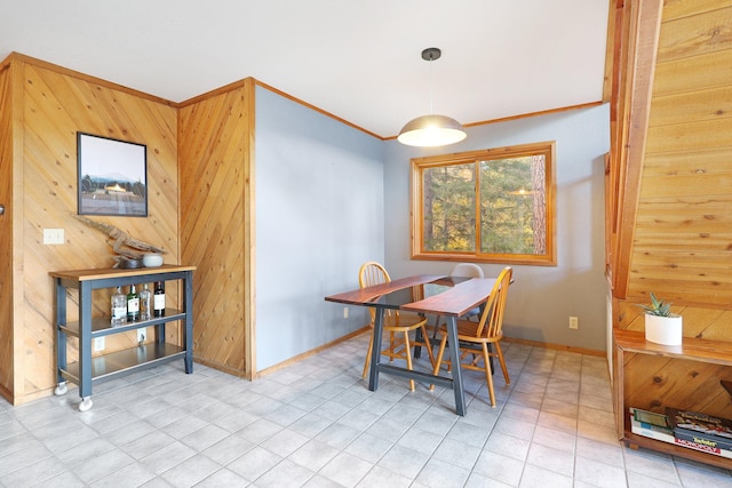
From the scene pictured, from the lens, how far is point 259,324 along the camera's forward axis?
2973 millimetres

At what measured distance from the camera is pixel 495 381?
288cm

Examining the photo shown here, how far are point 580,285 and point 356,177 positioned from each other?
2584mm

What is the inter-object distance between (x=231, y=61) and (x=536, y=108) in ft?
9.25

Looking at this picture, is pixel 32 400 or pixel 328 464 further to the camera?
pixel 32 400

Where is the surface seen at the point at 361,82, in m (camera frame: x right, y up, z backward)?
(-0.03, 1.33, -2.99)

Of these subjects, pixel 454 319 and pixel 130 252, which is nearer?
pixel 454 319

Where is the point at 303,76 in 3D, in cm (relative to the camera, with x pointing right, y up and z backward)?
(-49, 132, -286)

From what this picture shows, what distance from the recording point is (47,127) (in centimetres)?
261

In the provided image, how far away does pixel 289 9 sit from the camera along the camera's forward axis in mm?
2014

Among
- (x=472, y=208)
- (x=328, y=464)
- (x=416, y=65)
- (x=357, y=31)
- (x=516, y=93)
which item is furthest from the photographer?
(x=472, y=208)

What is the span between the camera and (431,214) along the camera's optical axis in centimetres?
453

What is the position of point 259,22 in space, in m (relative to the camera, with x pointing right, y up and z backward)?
(-0.63, 1.30, -2.13)

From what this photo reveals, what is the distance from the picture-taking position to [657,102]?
4.94 ft

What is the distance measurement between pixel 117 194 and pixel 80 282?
3.14 feet

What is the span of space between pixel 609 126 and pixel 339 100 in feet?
8.31

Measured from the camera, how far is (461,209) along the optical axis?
429 centimetres

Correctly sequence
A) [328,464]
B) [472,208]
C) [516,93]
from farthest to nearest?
[472,208] → [516,93] → [328,464]

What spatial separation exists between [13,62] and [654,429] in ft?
14.6

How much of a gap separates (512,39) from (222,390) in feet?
10.4

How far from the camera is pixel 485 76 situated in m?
2.87

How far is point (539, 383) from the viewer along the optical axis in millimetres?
2807

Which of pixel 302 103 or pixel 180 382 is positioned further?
pixel 302 103
